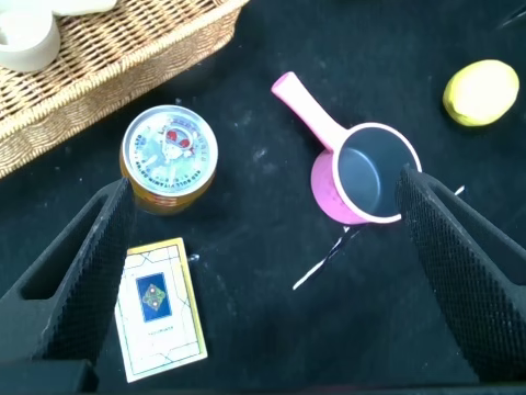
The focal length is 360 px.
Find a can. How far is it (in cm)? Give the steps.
Location: (169, 155)
Edges: (147, 110), (191, 202)
Size in the image = √((191 - 147)² + (202 - 110)²) = 102 px
Actual size ≈ 6.5 cm
Distance = focal length × actual size / size in the image = 360 × 6.5 / 102 = 22.9 cm
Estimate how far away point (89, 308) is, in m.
0.081
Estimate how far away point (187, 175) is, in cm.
22.5
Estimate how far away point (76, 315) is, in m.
0.074
